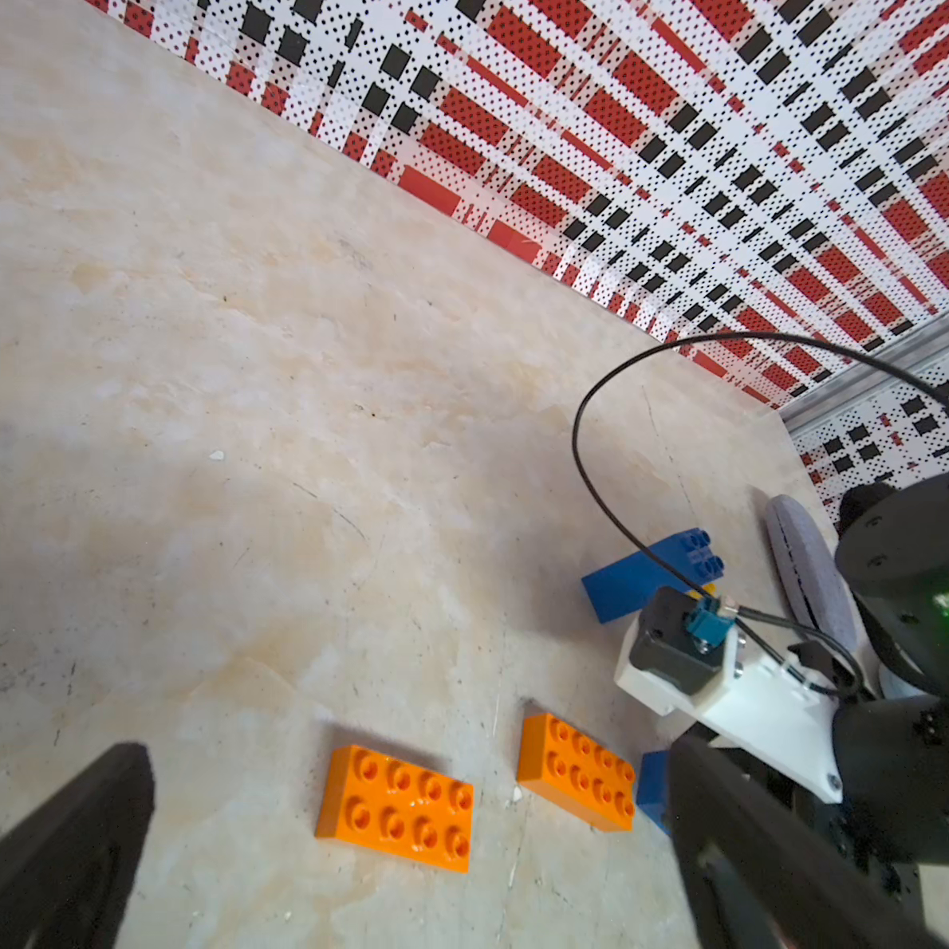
I'd like the real length of the orange brick @ (393, 807), please.
Answer: around 2.6 inches
How far back from the lens is the orange brick @ (393, 807)?
Answer: around 8.6 inches
